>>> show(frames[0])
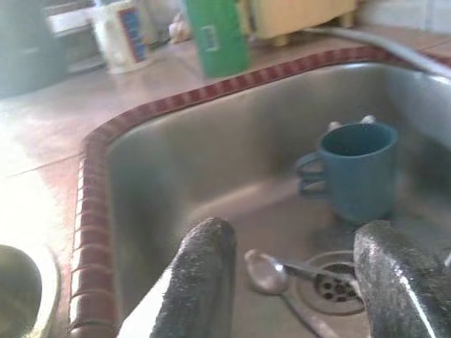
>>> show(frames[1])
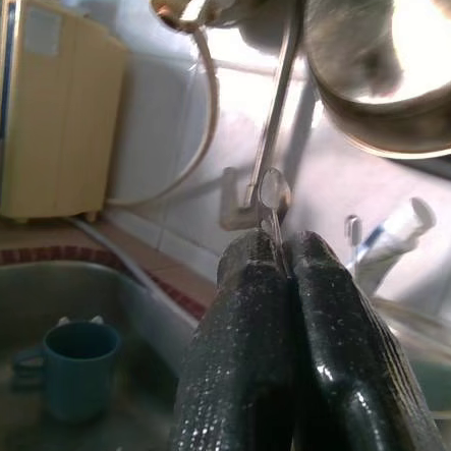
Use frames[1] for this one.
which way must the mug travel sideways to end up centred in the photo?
right
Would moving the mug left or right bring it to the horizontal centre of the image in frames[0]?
left
